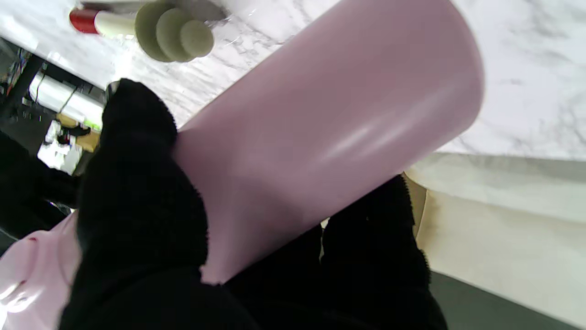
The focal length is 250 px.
- Could you tell me how far apart pixel (542,83) and pixel (329,125) really are in centimeters? No need to be exact. Answer in JSON.
- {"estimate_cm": 23}
- Has pixel (329,125) got more than 6 centimeters of space between it and the camera? Answer in JSON.
- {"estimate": true}
- Taking pixel (203,179) as the reference, how far behind it is pixel (491,118) in depth in centimeters? No need to be exact. Answer in JSON.
- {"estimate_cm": 17}
- depth from camera for pixel (229,249)
In centimeters, please. No need to be exact. Answer in JSON.
- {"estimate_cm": 10}
- Looking at this photo, would you say pixel (369,160) is nearer to the camera than pixel (45,21)? Answer in JSON.
- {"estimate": true}
